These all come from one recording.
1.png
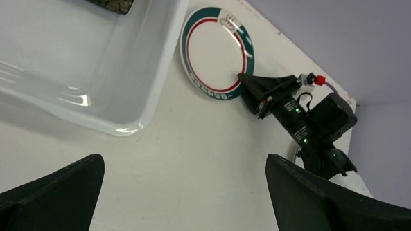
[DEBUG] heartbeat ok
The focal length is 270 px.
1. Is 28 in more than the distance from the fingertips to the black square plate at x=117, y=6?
Yes
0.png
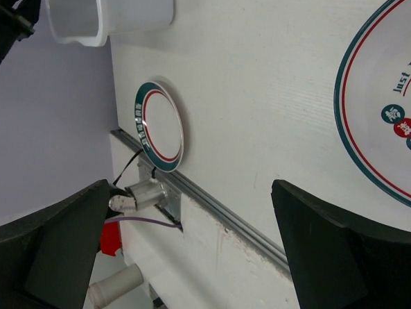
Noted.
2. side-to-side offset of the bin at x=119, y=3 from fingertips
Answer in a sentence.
It comes to 4.0 in to the left.
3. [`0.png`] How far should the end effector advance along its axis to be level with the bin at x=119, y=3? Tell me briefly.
Close to 13.1 in.
